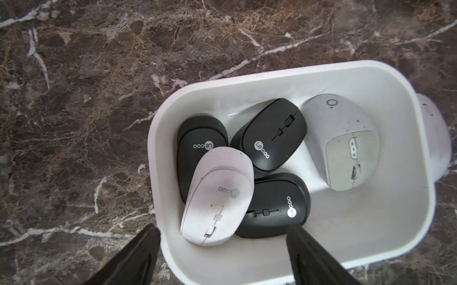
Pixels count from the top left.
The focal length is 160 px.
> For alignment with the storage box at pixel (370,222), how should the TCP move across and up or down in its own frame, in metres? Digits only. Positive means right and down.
0.159, 0.063
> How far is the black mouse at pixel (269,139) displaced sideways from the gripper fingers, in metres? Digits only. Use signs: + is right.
0.048
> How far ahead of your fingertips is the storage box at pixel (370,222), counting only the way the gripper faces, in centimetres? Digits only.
5.5
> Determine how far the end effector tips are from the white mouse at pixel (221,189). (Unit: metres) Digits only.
0.044
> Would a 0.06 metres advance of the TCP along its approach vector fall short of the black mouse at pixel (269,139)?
Yes
